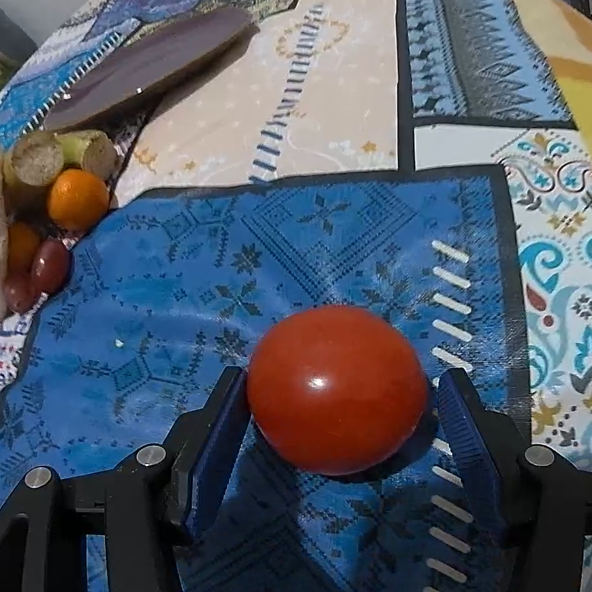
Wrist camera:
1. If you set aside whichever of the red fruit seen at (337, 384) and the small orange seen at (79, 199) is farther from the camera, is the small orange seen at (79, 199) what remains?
no
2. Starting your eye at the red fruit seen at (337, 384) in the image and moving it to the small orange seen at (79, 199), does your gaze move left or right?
left
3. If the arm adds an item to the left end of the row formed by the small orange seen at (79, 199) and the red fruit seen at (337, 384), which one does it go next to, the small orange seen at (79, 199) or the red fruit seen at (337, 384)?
the small orange
